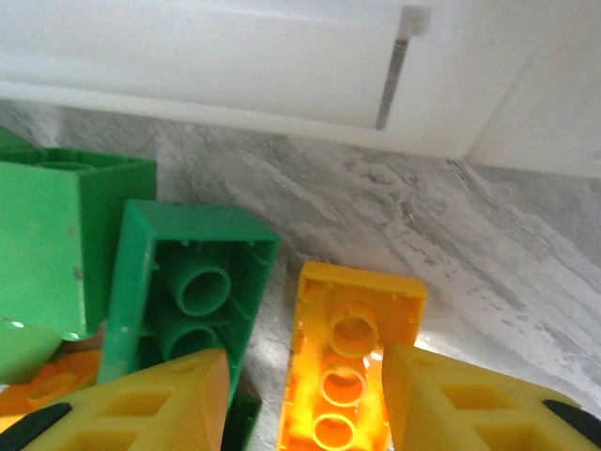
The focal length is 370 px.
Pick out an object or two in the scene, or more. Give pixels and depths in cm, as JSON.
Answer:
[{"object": "upturned orange brick", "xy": [349, 362], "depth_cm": 10.0}]

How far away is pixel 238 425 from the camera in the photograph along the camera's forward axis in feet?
0.380

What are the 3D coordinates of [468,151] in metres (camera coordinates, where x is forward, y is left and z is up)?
(0.061, -0.028, 0.012)

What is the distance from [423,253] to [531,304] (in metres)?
0.033

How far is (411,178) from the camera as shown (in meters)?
0.095

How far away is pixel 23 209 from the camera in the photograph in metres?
0.078

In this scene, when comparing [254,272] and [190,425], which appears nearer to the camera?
[190,425]

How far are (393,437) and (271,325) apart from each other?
0.149ft

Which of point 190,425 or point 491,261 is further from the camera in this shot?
point 491,261

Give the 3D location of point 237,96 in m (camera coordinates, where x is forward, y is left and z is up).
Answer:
(0.061, 0.011, 0.022)

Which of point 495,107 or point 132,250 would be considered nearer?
point 495,107

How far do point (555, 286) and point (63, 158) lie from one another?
0.137 metres

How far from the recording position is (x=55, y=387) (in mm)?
108

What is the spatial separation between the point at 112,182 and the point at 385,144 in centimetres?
6.2

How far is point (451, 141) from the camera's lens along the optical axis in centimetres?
6.0

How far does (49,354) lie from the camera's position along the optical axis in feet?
0.368

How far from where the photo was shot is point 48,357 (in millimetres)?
115

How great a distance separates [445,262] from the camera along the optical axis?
0.100m
